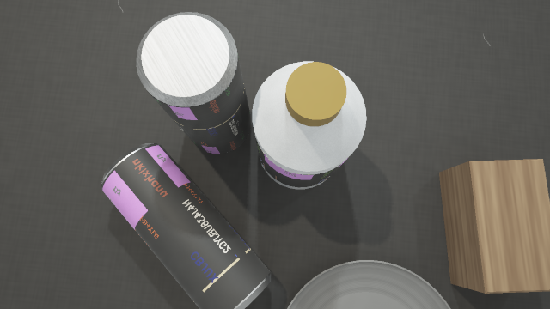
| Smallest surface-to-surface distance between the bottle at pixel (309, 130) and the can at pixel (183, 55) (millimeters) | 9 |
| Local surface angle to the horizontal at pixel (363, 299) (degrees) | 0 |
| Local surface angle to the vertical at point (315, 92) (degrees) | 90 |
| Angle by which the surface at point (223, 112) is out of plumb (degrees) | 0 |
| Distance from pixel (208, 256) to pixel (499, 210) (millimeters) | 196 |
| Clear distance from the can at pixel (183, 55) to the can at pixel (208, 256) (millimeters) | 19 |
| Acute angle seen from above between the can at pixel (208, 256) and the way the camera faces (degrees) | 42 |
